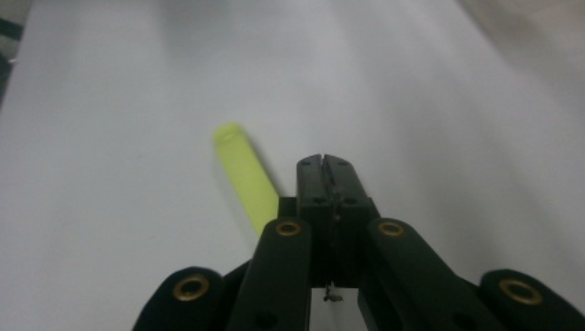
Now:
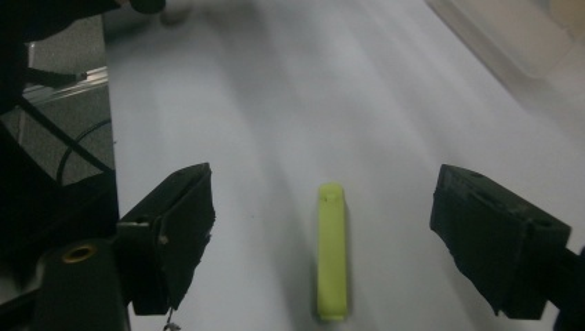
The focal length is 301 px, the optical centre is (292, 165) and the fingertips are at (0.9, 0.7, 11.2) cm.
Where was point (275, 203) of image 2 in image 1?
[168, 144]
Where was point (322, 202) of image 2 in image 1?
[220, 142]
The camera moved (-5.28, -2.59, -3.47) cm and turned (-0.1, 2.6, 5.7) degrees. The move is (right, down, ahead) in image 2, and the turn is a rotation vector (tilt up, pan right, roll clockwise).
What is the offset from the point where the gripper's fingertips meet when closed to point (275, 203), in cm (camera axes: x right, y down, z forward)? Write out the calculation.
Match in image 1: (168, 144)
Lens distortion: small
Without the rotation = (168, 144) rotated by (0.1, -2.6, -5.7) degrees = (150, 156)
Disparity in x = 150 − 275 = -125 px
Pixels from centre = 150 − 292 = -142 px
Depth = (focal length × move right − pixels from centre × move ahead) ÷ disparity = (301 × (-5.28) − (-142) × (-3.47)) ÷ (-125) = (-1589.28 − 492.74) ÷ (-125) = -2082.02 ÷ (-125) = 16.7 cm
Right of the camera = (x − centre x) × depth ÷ focal length = (275 − 292) × 16.7 ÷ 301 = -0.9 cm
Down from the camera = (y − centre y) × depth ÷ focal length = (203 − 165) × 16.7 ÷ 301 = 2.1 cm
From the fingertips = (right, down, depth) − fingertips = (-0.9, 2.1, 16.7) − (0.9, 0.7, 11.2) = (-1.8, 1.4, 5.5) cm
Between the fingers? no
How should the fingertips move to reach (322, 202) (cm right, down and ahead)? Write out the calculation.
Match in image 1: (220, 142)
Lens distortion: small
Without the rotation = (220, 142) rotated by (0.1, -2.6, -5.7) degrees = (203, 149)
Disparity in x = 203 − 322 = -119 px
Pixels from centre = 203 − 292 = -89 px
Depth = (focal length × move right − pixels from centre × move ahead) ÷ disparity = (301 × (-5.28) − (-89) × (-3.47)) ÷ (-119) = (-1589.28 − 308.83) ÷ (-119) = -1898.11 ÷ (-119) = 16.0 cm
Right of the camera = (x − centre x) × depth ÷ focal length = (322 − 292) × 16.0 ÷ 301 = 1.6 cm
Down from the camera = (y − centre y) × depth ÷ focal length = (202 − 165) × 16.0 ÷ 301 = 2.0 cm
From the fingertips = (right, down, depth) − fingertips = (1.6, 2.0, 16.0) − (0.9, 0.7, 11.2) = (0.7, 1.3, 4.8) cm
Between the fingers? no
